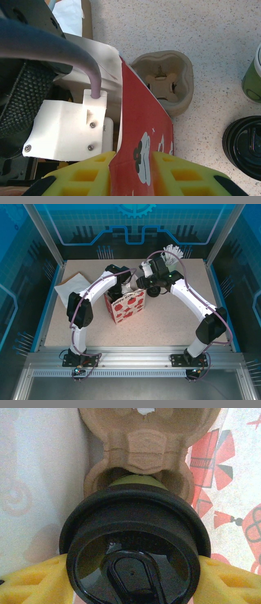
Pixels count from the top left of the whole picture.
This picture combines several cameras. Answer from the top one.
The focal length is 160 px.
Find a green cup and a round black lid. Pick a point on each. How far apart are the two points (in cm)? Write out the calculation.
Green cup: pixel (253, 77), depth ≈ 23.0 cm
Round black lid: pixel (244, 147), depth ≈ 23.7 cm
Difference in the image plane ≈ 10.4 cm
Depth difference = 23.7 − 23.0 = 0.7 cm
Distance = √(difference in the image plane² + depth difference²) = √(10.4² + 0.7²) = 10.4 cm
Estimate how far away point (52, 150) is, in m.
0.133
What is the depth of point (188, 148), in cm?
29.7
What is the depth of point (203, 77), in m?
0.326
